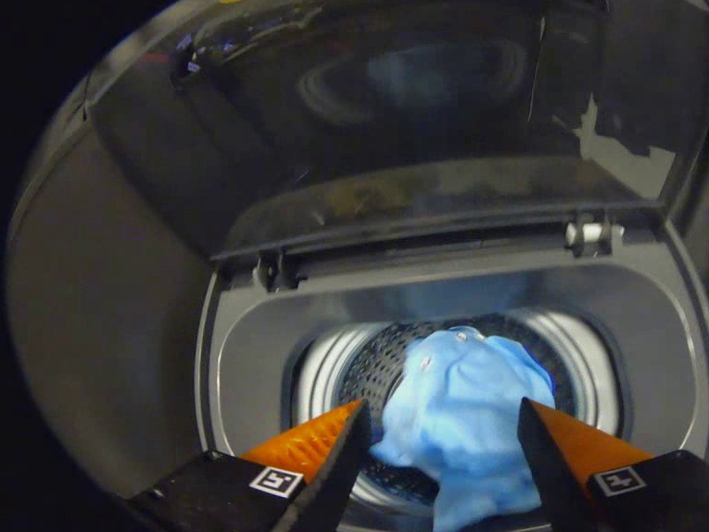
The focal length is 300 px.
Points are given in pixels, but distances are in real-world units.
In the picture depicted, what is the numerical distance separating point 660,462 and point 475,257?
6.76 inches

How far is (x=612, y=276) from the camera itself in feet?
0.475

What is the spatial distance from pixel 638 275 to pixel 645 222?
0.054 metres

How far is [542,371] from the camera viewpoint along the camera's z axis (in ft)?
0.605

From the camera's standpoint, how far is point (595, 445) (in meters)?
0.065

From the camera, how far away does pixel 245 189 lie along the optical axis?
0.623 feet

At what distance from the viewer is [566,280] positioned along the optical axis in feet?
0.545

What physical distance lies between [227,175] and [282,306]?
116 millimetres

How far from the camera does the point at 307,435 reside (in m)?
0.111

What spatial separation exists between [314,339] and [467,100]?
0.821 feet

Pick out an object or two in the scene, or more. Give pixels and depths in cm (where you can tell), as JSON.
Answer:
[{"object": "drum", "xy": [369, 364]}, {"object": "washing machine", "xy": [457, 314], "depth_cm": 22.6}, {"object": "blue garment", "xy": [462, 416]}, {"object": "raised lid", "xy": [407, 110], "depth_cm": 13.4}]

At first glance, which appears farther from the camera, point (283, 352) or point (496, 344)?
point (283, 352)

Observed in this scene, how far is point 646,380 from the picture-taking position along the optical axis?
0.389 feet

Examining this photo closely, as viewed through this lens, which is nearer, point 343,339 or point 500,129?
point 500,129

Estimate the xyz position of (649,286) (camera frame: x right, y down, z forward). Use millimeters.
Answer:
(177, 11, 120)

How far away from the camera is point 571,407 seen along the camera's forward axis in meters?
0.165

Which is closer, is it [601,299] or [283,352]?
[601,299]

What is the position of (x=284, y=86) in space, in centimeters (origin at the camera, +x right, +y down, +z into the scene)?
(-4.5, -10.2, 12.6)
